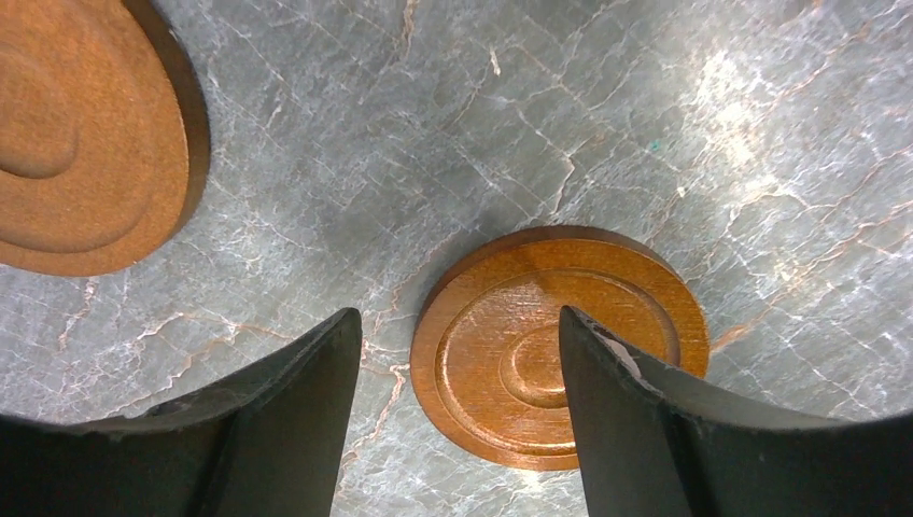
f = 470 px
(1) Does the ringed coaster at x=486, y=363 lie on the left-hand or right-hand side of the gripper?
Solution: Right
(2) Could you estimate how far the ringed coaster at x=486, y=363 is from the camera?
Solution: About 172 mm
